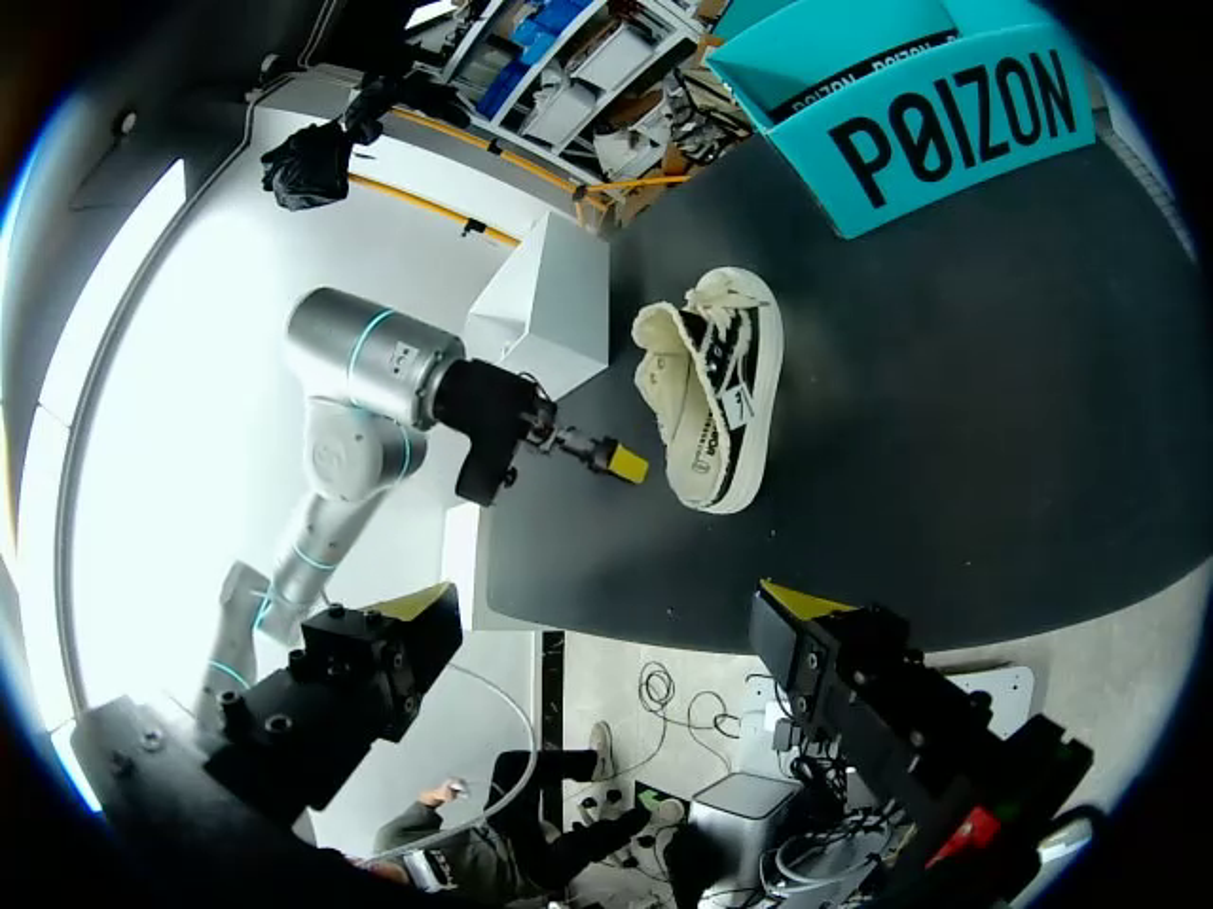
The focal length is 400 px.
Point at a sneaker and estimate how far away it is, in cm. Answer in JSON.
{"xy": [709, 368], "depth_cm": 32.0}
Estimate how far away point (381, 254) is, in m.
1.55
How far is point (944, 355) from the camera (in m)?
0.23
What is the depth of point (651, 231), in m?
0.60
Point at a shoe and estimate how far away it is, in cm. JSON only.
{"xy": [599, 733], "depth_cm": 139.0}
